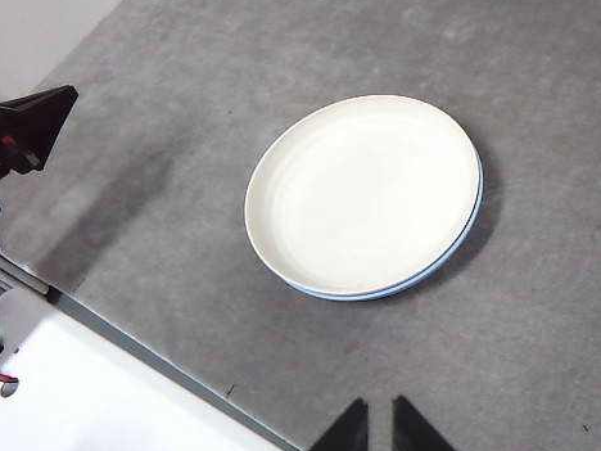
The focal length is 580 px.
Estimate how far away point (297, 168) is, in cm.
54.3
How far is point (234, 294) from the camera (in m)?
0.511
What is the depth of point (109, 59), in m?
0.755
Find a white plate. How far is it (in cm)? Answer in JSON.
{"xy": [362, 199], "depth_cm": 50.8}
